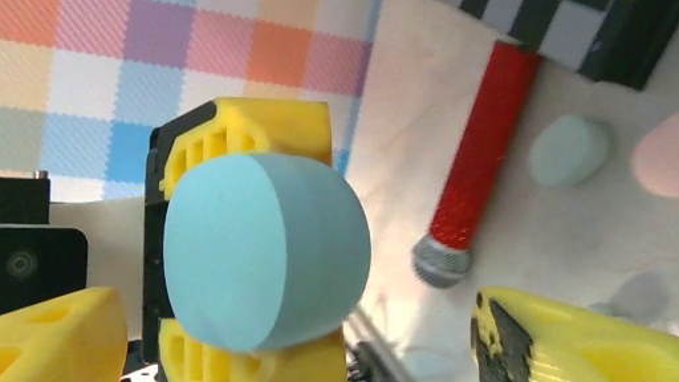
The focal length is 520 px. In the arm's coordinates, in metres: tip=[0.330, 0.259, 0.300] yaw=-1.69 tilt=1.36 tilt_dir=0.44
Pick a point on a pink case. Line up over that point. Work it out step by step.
Pink case: pixel (678, 153)
Where the gripper would land: (297, 313)
Gap right in the image ≈ -0.077 m (measured in the arm's xy plane; from this camera angle, the point appears right of the landing spot)
Gap up in the image ≈ 0.110 m
Image right, in the arm's axes = (cos(yaw), sin(yaw)) = (cos(-1.69), sin(-1.69)) = (-0.119, -0.993)
Image up, in the arm's axes = (-sin(yaw), cos(yaw)) = (0.993, -0.119)
Move = gap right * image right + gap up * image up = -0.077 * (-0.119, -0.993) + 0.110 * (0.993, -0.119) = (0.118, 0.063) m
New position = tip + move = (0.330, 0.259) + (0.118, 0.063) = (0.448, 0.322) m
Distance to move = sqrt(0.118^2 + 0.063^2) = 0.134 m
Lined up to begin with (within 0.02 m)? 0.134 >= 0.02, so no
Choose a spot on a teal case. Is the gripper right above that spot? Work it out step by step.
Teal case: pixel (570, 149)
Where the gripper would land: (297, 313)
Gap right in the image ≈ -0.144 m (measured in the arm's xy plane; from this camera angle, the point appears right of the landing spot)
Gap up in the image ≈ 0.144 m
Image right, in the arm's axes = (cos(yaw), sin(yaw)) = (cos(-1.69), sin(-1.69)) = (-0.119, -0.993)
Image up, in the arm's axes = (-sin(yaw), cos(yaw)) = (0.993, -0.119)
Move = gap right * image right + gap up * image up = -0.144 * (-0.119, -0.993) + 0.144 * (0.993, -0.119) = (0.160, 0.126) m
New position = tip + move = (0.330, 0.259) + (0.160, 0.126) = (0.490, 0.385) m
Distance to move = sqrt(0.160^2 + 0.126^2) = 0.204 m
Lined up (within 0.02 m)? 0.204 >= 0.02, so no
